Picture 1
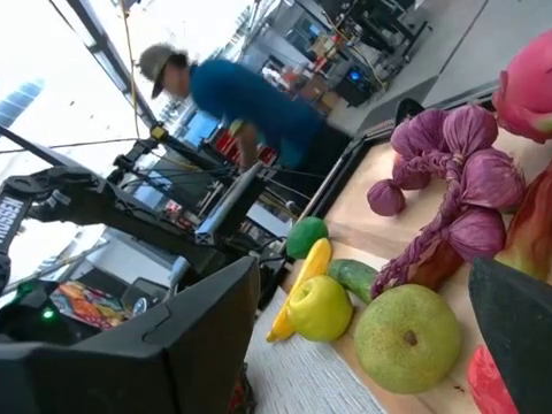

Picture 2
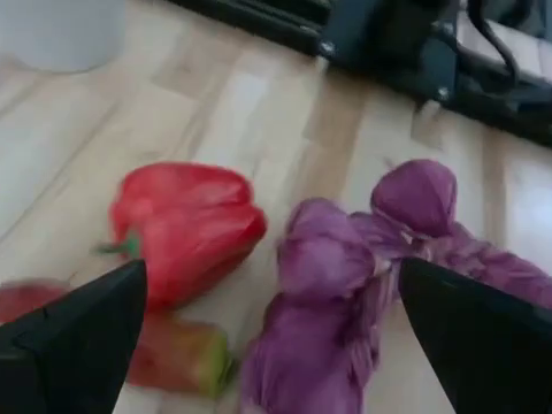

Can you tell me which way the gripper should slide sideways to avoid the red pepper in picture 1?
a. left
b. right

a. left

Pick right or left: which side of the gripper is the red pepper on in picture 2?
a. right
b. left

b. left

